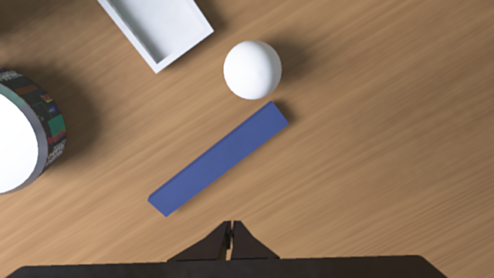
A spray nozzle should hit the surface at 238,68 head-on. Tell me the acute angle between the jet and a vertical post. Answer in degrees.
39
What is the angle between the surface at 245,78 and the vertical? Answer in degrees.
68
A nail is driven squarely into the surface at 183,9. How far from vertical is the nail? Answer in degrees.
0
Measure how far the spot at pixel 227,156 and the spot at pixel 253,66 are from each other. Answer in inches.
3.2
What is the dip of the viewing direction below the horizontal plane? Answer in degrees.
68
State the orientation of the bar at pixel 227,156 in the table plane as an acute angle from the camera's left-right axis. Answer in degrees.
38
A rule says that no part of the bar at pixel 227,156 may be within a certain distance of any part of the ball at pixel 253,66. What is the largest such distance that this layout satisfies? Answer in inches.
0.5
